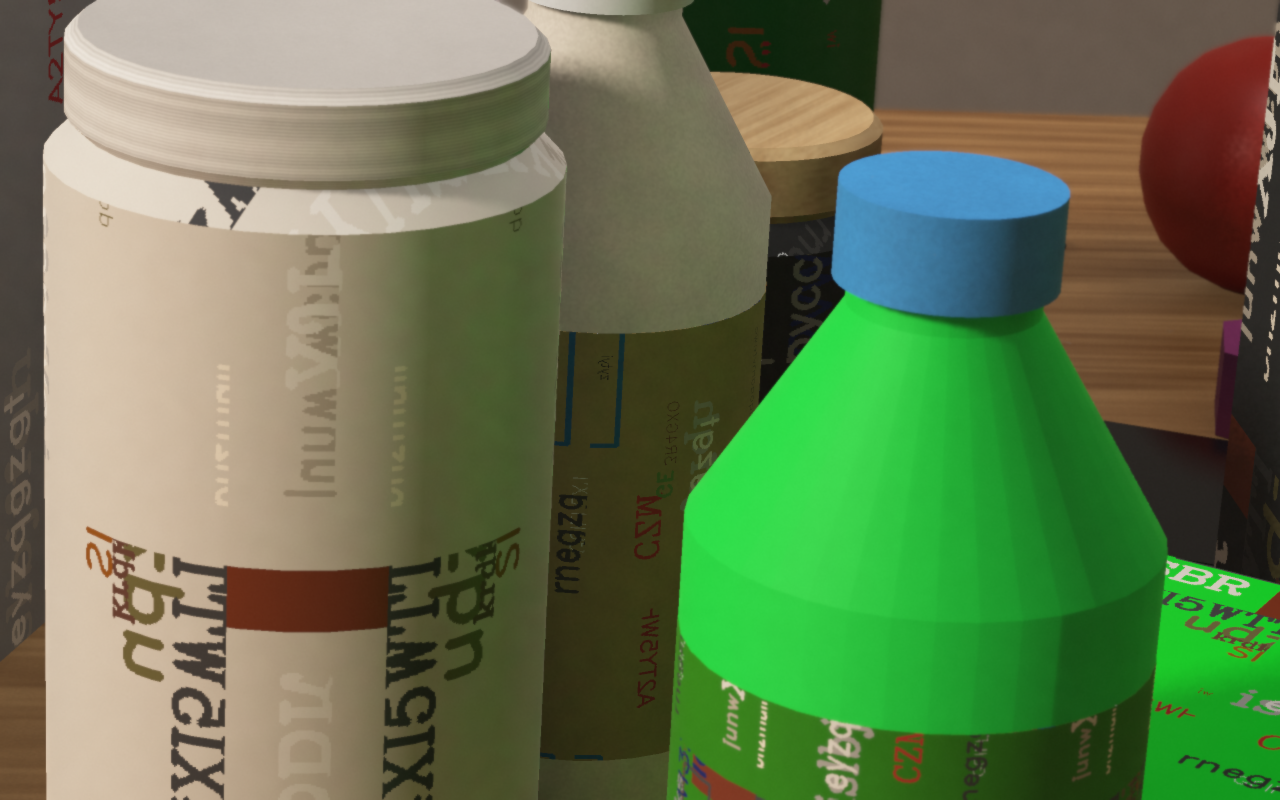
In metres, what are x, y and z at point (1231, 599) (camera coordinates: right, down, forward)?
(0.097, 0.033, 0.607)

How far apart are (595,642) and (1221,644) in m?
0.11

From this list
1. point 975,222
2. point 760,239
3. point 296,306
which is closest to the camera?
point 975,222

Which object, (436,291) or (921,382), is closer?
(921,382)

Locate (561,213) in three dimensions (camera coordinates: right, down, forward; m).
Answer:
(-0.012, -0.028, 0.555)

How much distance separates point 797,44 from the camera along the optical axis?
798 millimetres

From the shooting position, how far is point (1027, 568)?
18.36 inches

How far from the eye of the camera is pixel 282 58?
1.750 ft

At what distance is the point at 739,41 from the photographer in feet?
2.61

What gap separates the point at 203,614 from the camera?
543 mm

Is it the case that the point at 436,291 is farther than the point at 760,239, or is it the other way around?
the point at 760,239

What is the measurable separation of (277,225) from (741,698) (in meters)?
0.10

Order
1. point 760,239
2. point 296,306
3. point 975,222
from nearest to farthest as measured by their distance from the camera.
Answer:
1. point 975,222
2. point 296,306
3. point 760,239

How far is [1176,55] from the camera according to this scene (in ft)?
13.87

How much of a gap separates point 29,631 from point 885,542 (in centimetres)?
28.2

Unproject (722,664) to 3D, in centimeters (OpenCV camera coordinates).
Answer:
(1.1, 3.4, 48.1)

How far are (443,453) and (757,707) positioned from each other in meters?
0.09

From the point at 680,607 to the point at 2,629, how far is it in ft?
0.77

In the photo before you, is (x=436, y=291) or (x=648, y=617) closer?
(x=436, y=291)

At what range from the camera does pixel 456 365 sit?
0.54 meters

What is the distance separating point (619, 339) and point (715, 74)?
0.14 metres

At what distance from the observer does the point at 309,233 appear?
0.52m

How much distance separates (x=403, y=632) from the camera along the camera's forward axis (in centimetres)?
54.8
